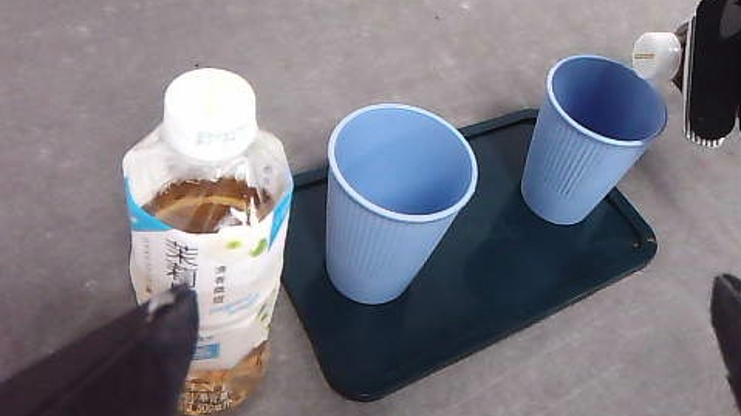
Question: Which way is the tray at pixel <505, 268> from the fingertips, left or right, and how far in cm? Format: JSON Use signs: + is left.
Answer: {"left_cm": -3.2}

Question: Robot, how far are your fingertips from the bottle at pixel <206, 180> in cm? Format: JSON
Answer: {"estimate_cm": 16.5}

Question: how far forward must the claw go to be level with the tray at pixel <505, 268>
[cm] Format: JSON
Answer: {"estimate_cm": 32.2}

